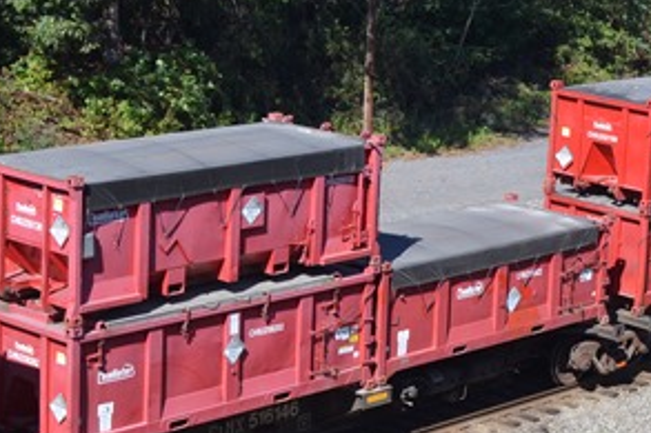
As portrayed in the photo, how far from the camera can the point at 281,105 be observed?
32.4 m

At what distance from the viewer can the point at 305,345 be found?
15.4 metres

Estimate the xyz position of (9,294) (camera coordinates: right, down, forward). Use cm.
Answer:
(-276, 68, 1465)

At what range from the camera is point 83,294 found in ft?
45.0

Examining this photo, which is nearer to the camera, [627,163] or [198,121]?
[627,163]

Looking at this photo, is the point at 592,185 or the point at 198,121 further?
the point at 198,121

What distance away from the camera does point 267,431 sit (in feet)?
51.5

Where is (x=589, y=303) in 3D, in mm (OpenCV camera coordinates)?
(3015, 992, 18457)

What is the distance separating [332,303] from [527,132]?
1988cm

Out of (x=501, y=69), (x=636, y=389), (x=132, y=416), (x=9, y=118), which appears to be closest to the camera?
(x=132, y=416)

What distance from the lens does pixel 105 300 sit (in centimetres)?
1385

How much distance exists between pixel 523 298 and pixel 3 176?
239 inches

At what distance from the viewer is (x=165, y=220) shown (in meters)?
14.2

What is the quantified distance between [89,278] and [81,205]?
26.3 inches

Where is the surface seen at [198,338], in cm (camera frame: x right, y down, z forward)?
(-111, 107, 1452)

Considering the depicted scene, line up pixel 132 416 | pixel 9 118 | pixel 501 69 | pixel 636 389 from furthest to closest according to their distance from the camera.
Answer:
pixel 501 69 → pixel 9 118 → pixel 636 389 → pixel 132 416

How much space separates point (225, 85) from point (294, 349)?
52.8 ft

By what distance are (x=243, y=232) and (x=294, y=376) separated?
1.55m

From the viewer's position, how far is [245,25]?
31559mm

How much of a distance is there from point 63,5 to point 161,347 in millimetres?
14802

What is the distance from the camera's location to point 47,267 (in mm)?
13888

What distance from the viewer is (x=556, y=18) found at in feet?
123
